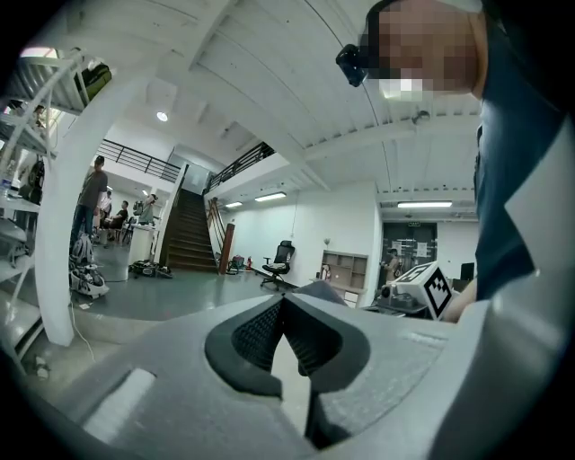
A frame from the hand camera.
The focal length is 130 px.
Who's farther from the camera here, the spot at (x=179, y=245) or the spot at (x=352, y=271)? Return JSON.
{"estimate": "spot at (x=179, y=245)"}

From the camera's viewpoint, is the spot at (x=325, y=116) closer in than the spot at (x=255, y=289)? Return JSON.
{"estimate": true}

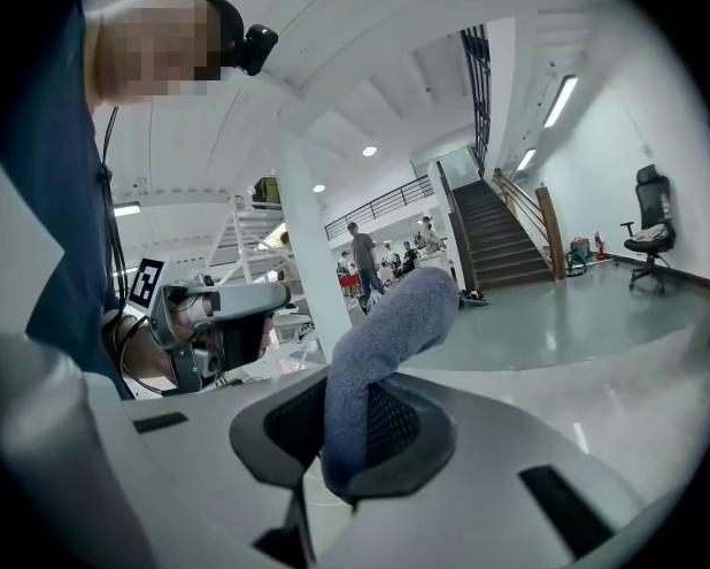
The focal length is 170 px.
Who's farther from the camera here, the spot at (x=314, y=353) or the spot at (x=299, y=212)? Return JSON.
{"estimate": "spot at (x=314, y=353)"}

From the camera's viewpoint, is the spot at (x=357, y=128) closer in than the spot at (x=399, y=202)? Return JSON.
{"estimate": true}

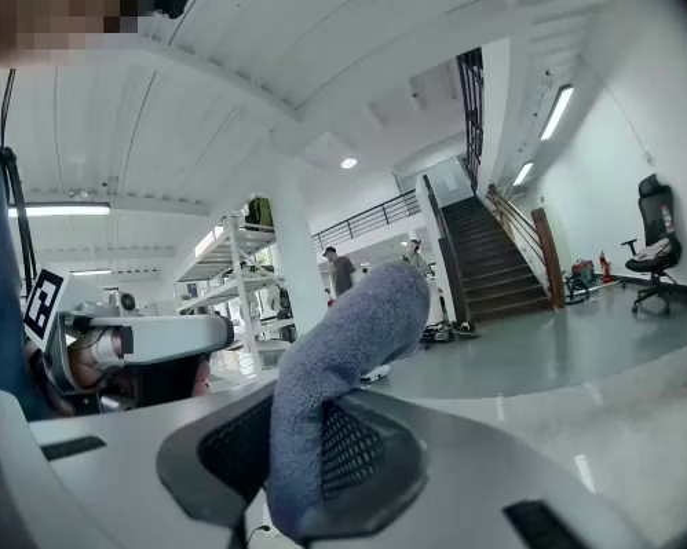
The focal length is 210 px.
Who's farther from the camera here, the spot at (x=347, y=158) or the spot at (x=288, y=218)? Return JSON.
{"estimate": "spot at (x=347, y=158)"}

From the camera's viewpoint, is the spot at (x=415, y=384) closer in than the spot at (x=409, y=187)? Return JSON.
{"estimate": true}

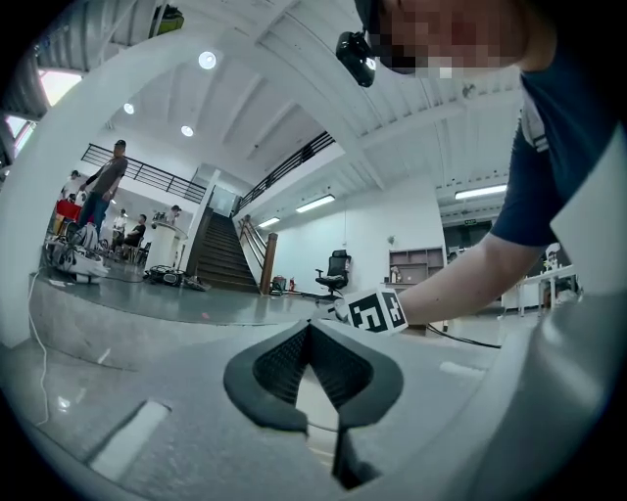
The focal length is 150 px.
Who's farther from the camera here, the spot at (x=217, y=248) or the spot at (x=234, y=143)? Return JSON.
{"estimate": "spot at (x=234, y=143)"}

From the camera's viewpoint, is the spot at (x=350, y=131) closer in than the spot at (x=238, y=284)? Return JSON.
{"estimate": true}

